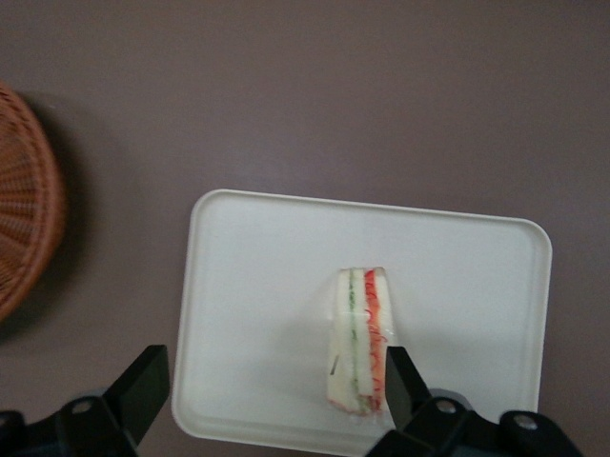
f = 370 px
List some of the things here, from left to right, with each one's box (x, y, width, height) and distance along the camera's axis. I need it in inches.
brown wicker basket: [0, 81, 65, 240]; 15.5 in
white tray: [173, 190, 379, 266]; 15.3 in
wrapped sandwich: [327, 268, 69, 147]; 13.6 in

